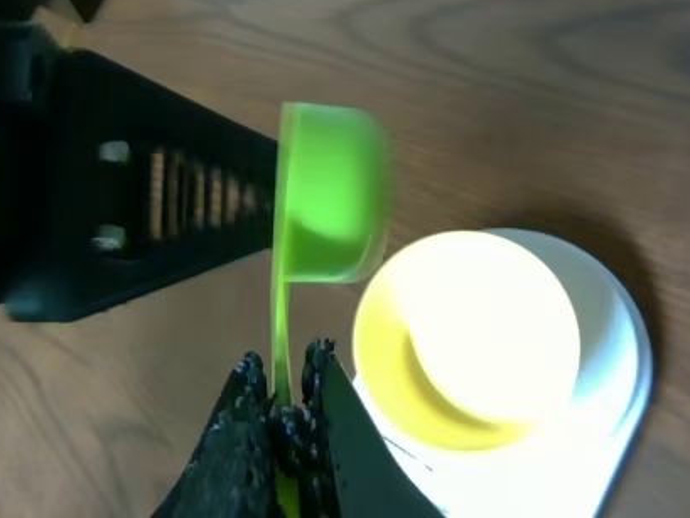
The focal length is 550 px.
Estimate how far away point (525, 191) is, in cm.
38.4
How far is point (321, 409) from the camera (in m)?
0.074
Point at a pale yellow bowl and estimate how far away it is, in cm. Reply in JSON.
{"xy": [464, 324], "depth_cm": 32.8}
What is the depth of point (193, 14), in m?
0.705
